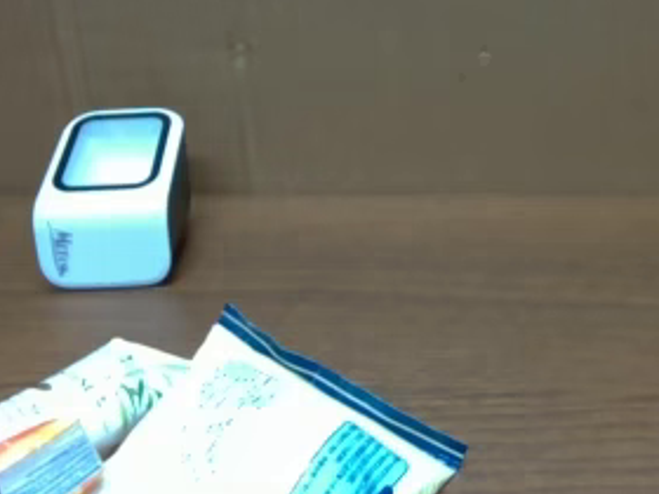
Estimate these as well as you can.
What distance separates pixel (453, 189) from the camera in cm?

62.4 cm.

So is pixel (391, 476) further from the camera than 60 cm, would you say? Return a boolean.

False

what depth is pixel (109, 118) at
(Unit: cm)

56.3 cm.

the depth at pixel (253, 187) in cm?

65.4 cm.

